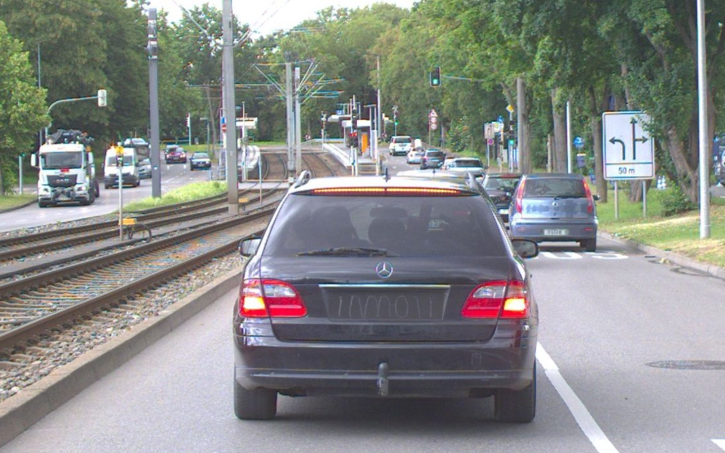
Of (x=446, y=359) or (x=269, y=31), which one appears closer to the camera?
(x=446, y=359)

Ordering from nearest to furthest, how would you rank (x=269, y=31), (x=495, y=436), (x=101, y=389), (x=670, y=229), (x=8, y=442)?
(x=8, y=442) → (x=495, y=436) → (x=101, y=389) → (x=670, y=229) → (x=269, y=31)

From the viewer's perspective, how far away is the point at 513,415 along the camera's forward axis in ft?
42.8

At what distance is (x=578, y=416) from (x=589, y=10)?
39.5m

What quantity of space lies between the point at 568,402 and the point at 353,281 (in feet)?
9.87

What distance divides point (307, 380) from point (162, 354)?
20.3ft

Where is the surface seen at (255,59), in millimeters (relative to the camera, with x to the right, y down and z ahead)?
(-3481, -5397, 72986)

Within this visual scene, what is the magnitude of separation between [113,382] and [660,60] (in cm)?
3821

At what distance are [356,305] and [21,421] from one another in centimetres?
193

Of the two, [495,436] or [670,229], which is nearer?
[495,436]

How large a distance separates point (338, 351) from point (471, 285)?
2.62 ft

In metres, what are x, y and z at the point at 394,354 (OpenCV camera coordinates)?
(0.17, 0.68, 12.01)

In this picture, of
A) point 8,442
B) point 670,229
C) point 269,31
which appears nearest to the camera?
point 8,442

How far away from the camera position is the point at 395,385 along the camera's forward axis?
12.0 m

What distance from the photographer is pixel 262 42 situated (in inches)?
2871

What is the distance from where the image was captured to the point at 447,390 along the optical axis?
12.1 m

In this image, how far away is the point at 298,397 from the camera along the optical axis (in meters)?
12.6

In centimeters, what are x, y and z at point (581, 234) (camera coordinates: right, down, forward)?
(403, 15, 4115)

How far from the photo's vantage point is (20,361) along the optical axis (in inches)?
667

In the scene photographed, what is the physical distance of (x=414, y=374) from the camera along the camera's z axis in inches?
474

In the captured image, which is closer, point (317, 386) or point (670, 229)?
point (317, 386)

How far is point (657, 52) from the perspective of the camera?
2065 inches

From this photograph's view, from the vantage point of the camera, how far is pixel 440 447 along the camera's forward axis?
40.2 feet
